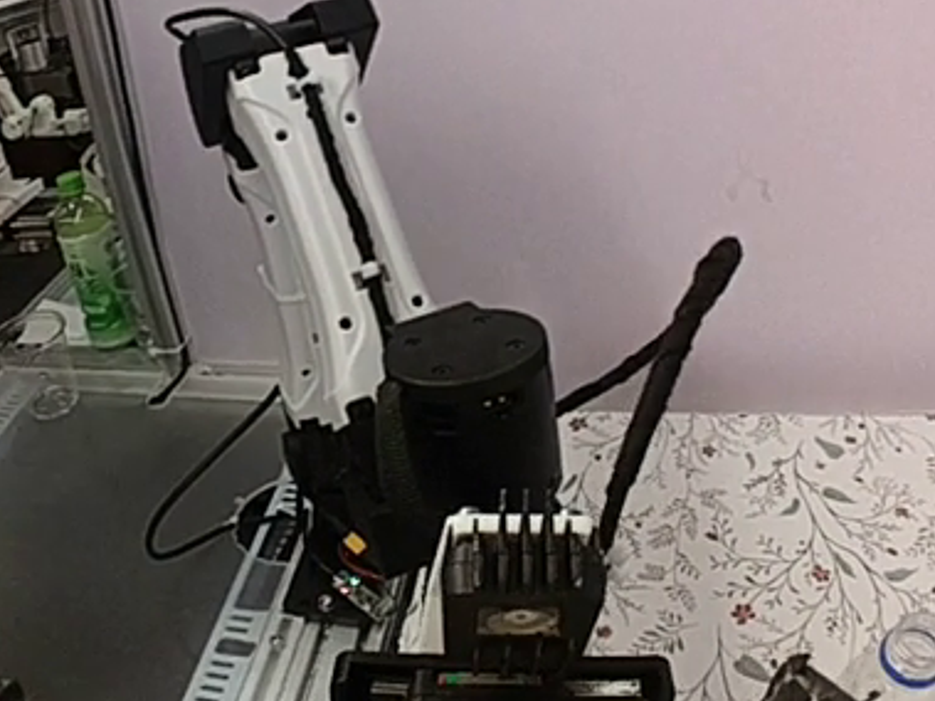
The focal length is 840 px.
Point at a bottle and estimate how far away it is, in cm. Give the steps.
Pixel: (82, 220)
Edges: (68, 174), (120, 344)
Apparent size = √((120 − 68)² + (344 − 174)²) = 178 px
Physical size ≈ 20.3 cm
Depth = focal length × physical size / apparent size = 840 × 20.3 / 178 = 95.8 cm
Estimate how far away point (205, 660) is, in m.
0.566
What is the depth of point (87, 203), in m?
0.893
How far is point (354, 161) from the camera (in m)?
0.380
